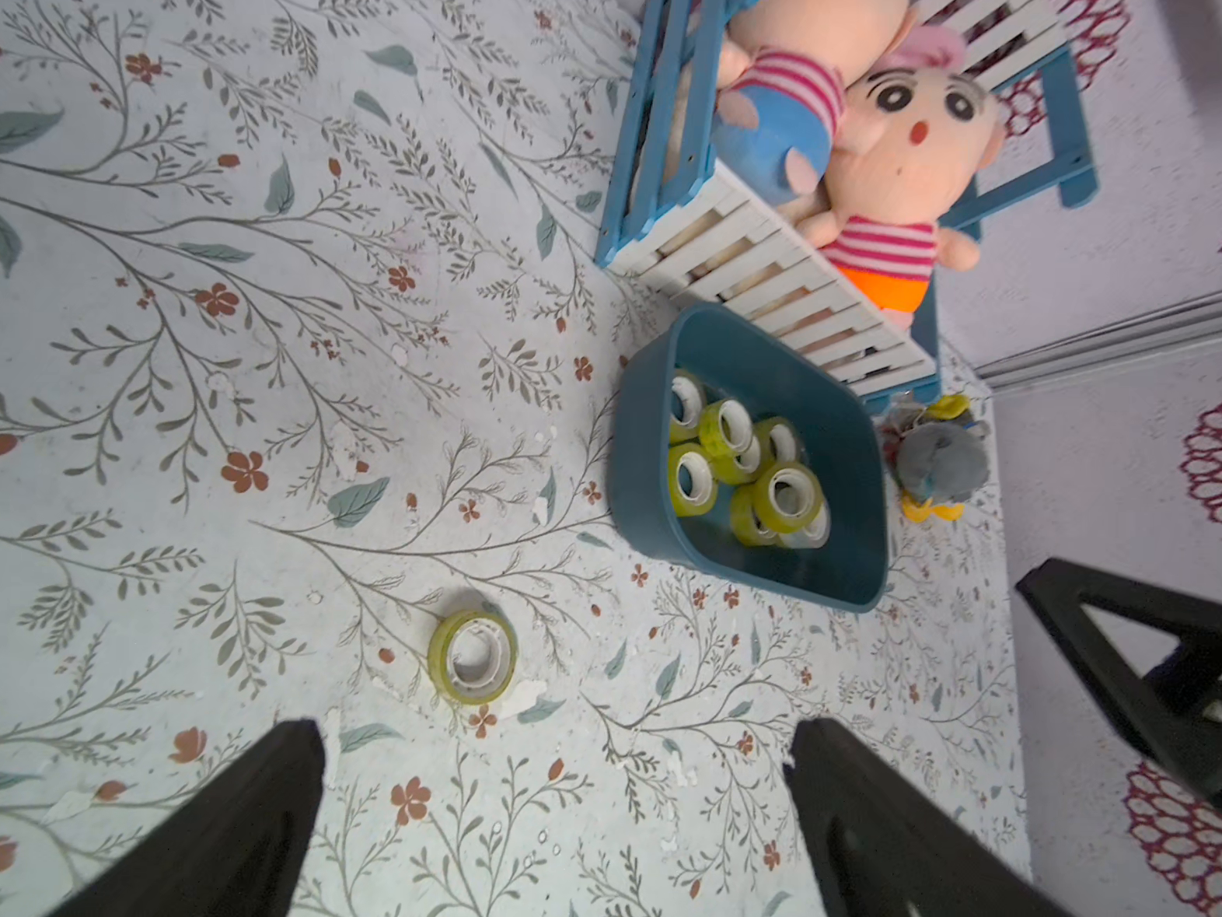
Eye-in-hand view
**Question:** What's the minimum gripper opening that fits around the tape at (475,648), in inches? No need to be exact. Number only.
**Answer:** 2

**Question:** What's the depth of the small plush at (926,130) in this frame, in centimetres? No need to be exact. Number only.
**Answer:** 37

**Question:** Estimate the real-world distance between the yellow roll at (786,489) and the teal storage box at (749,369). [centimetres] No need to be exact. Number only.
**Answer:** 9

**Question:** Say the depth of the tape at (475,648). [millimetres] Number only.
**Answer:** 281

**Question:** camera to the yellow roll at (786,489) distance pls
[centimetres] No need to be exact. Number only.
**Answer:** 42

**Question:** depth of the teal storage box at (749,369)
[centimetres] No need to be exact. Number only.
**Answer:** 41

